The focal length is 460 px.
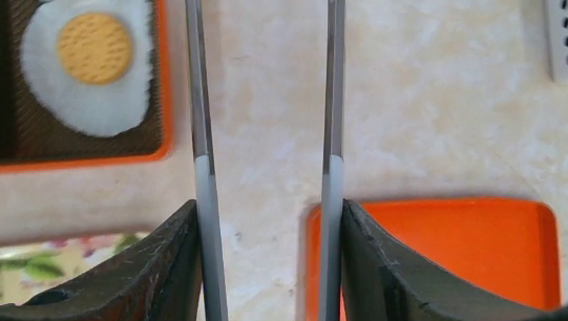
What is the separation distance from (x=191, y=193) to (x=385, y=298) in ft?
0.84

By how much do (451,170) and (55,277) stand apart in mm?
298

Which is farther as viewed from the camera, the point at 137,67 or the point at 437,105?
the point at 437,105

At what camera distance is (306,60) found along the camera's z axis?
33.8 cm

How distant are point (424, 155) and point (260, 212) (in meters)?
0.14

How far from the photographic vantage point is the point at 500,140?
36.5cm

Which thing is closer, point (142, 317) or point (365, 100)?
point (142, 317)

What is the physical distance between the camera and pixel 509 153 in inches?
14.44

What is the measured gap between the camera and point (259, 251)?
0.33 m

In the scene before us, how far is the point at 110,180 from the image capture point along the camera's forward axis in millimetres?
313

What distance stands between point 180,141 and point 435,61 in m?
0.21

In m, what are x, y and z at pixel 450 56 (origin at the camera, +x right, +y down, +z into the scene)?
(0.133, -0.084, 0.359)

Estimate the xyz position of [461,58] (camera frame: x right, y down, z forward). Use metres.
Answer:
(0.143, -0.082, 0.360)

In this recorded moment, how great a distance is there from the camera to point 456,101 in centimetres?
35.9

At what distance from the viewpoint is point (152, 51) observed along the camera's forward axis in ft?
0.97

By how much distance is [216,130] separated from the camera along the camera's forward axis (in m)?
0.33

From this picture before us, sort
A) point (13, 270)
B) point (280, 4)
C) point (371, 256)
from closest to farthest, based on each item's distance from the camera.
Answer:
point (371, 256) < point (13, 270) < point (280, 4)

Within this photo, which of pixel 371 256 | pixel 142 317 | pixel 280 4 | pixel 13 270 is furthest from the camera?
pixel 280 4

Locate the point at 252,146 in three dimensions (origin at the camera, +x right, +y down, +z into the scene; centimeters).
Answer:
(-2.3, -1.1, 33.0)

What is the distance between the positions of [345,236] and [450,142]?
0.857 feet

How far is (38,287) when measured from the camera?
0.30 metres

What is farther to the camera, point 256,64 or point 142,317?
point 256,64

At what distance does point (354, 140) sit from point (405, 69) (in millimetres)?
70
